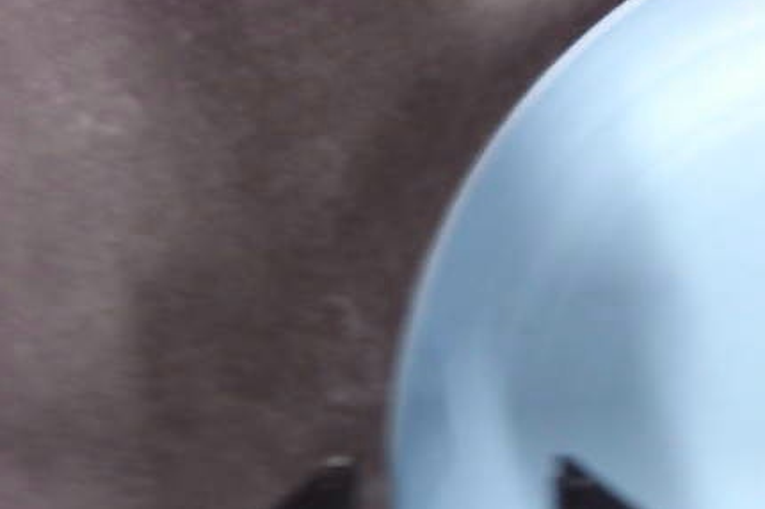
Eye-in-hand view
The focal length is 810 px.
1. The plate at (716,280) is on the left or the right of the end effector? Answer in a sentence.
Aligning the TCP with the plate at (716,280) requires a shift to the right.
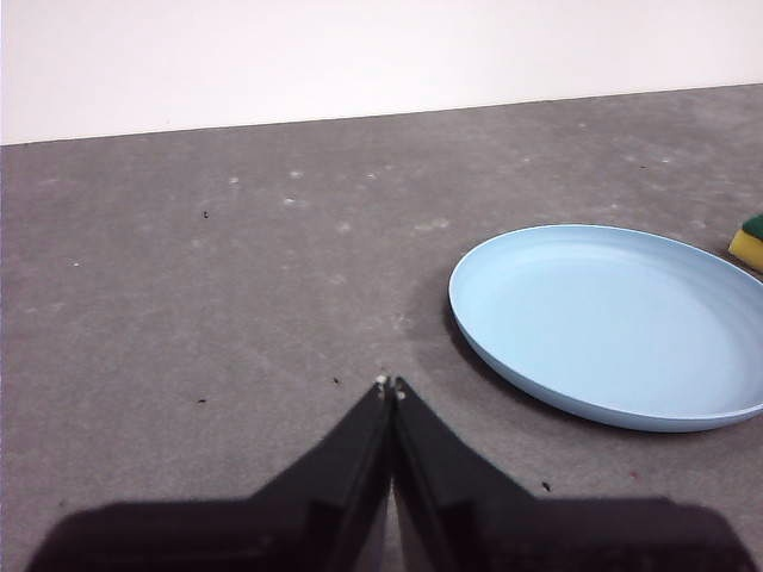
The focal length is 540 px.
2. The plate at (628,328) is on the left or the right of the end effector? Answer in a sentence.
Aligning the TCP with the plate at (628,328) requires a shift to the right.
